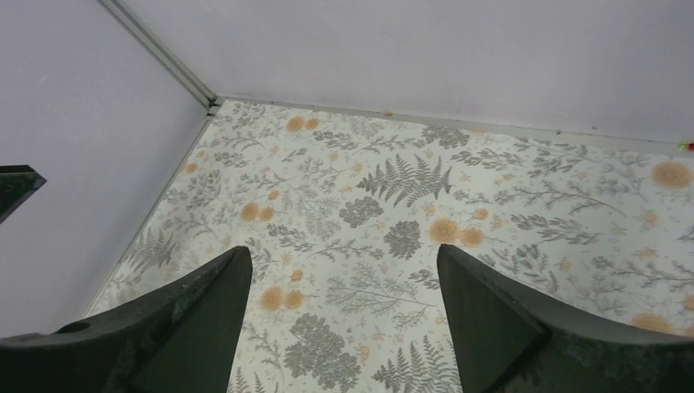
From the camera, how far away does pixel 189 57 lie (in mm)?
857

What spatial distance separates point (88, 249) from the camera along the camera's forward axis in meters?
0.824

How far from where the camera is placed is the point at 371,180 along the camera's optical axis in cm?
66.7

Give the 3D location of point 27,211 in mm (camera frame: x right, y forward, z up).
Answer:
(-590, 720, -27)

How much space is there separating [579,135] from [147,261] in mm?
786

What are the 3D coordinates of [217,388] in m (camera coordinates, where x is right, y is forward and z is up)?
(-0.037, 0.111, -0.055)

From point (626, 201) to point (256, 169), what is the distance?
60.6 centimetres

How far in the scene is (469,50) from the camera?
52.8 centimetres

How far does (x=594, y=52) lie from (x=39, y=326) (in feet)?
3.430

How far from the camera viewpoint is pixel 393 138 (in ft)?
2.266

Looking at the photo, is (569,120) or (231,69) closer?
(569,120)

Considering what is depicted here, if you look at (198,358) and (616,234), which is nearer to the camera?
(198,358)

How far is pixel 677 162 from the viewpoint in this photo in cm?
50.1

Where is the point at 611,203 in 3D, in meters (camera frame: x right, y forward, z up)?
(0.340, 0.507, -0.010)

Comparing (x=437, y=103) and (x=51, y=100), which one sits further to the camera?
(x=51, y=100)

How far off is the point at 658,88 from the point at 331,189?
0.467 m

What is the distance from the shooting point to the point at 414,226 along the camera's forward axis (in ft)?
1.954

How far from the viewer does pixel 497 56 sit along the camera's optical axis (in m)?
0.518

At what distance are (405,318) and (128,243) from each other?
24.24 inches

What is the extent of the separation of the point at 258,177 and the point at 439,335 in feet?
1.465

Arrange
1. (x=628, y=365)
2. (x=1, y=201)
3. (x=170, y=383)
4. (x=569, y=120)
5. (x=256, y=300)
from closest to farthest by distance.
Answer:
(x=628, y=365) < (x=170, y=383) < (x=1, y=201) < (x=569, y=120) < (x=256, y=300)

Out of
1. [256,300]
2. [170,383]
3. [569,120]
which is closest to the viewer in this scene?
[170,383]

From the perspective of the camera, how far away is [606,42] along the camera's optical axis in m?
0.441
